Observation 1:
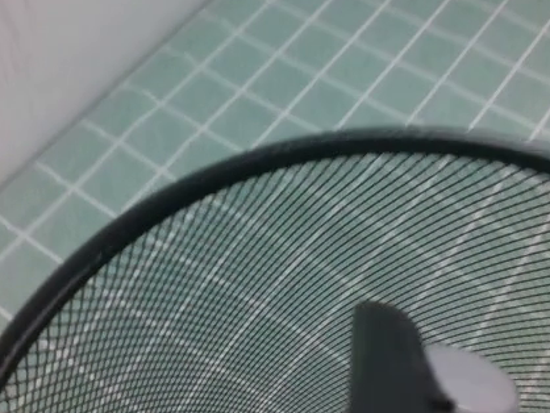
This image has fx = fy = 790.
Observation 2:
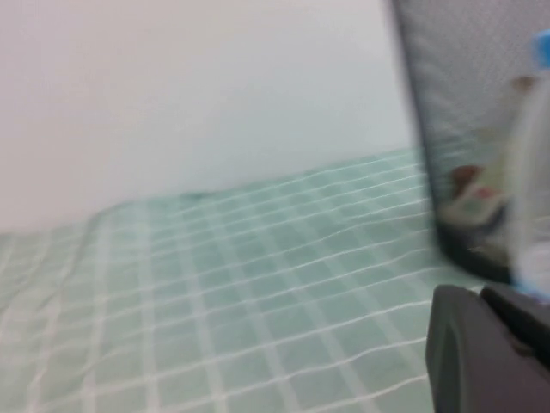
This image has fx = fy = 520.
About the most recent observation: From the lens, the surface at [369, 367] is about 0.373 metres away.
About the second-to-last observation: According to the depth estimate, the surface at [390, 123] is 0.598 metres from the camera.
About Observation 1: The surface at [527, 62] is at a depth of 0.634 metres.
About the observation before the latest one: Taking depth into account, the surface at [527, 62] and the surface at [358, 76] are 0.132 metres apart.
